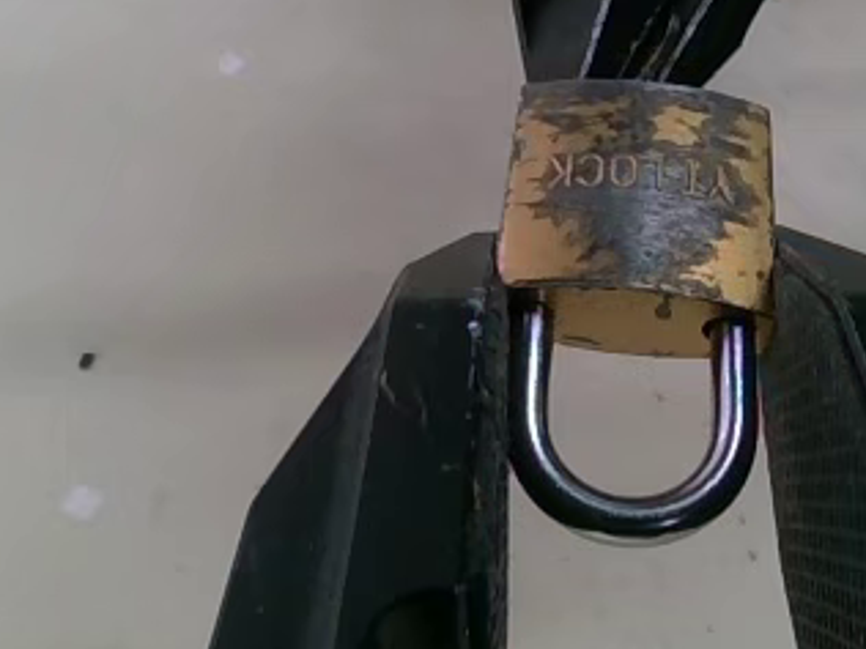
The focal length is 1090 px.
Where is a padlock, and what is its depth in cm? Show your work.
Location: (639, 217)
Edges: (635, 83), (635, 538)
Span in pixels = 538 - 83 = 455 px
Physical span: about 3.7 cm
Depth = focal length * physical span / span in pixels = 1090 * 3.7 / 455 = 8.9 cm
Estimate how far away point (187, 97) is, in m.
0.21
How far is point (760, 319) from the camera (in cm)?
8.9
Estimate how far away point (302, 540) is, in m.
0.06
